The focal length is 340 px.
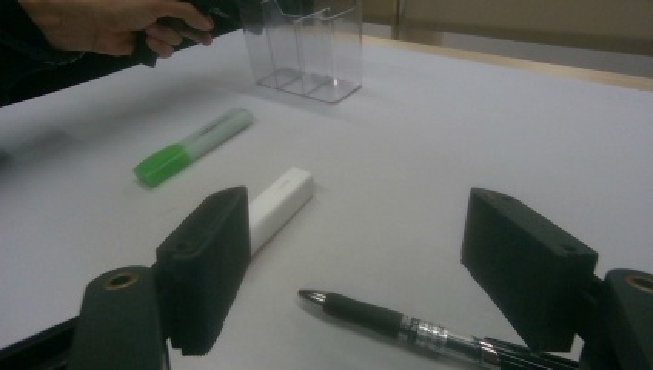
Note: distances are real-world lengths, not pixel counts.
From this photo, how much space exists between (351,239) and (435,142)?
0.13 m

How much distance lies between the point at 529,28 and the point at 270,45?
5.028 ft

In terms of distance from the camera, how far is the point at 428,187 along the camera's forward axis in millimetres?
246

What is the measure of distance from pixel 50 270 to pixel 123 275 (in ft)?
0.67

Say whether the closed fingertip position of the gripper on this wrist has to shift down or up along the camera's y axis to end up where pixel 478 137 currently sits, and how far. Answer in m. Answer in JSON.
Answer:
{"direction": "up", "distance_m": 0.047}

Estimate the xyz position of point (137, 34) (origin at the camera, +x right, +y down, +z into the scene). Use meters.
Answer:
(-0.192, -0.154, 0.340)

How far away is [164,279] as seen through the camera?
6.4 cm

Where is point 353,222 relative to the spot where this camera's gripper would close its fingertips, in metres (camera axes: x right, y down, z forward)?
(0.009, 0.019, 0.111)

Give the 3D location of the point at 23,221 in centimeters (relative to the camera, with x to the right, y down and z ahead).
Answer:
(-22.6, 2.7, 24.9)

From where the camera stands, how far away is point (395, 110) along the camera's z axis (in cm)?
34.0

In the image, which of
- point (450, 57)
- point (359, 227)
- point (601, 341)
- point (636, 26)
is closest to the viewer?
point (601, 341)

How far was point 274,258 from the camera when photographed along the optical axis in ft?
0.67

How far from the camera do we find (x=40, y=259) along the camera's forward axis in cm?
21.8

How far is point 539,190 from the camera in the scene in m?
0.23

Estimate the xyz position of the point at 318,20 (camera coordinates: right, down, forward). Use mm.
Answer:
(-7, -150, 305)

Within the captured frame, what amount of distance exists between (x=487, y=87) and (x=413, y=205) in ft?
0.70

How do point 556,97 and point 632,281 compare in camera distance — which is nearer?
point 632,281

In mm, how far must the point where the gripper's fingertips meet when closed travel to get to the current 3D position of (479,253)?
41

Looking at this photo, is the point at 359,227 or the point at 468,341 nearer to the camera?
the point at 468,341

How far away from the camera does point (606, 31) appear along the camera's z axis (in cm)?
130.5

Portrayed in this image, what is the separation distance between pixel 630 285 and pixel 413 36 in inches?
75.53

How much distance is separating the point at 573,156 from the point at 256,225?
24.7cm

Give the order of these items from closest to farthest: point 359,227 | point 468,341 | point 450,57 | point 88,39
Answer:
point 468,341 → point 359,227 → point 88,39 → point 450,57

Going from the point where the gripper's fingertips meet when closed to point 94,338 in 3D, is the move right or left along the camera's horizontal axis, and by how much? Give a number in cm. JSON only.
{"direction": "left", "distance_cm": 4.2}

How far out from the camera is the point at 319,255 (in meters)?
0.20

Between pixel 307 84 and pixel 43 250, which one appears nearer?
pixel 43 250

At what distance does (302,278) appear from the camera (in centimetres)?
19.3
